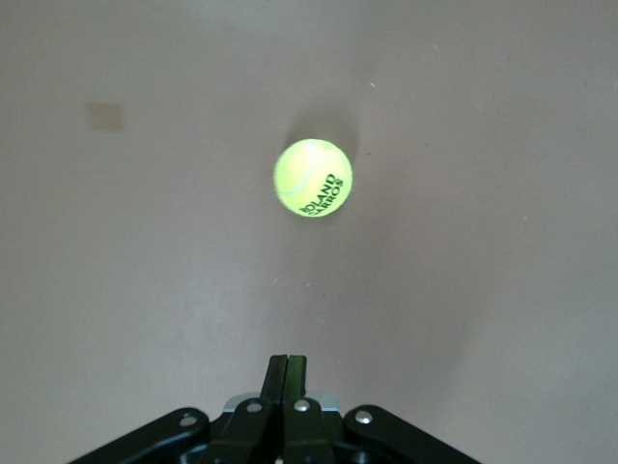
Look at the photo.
Does the yellow-green tennis ball at (313, 179) stretch wider than 30 mm? Format: JSON
Answer:
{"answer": true}
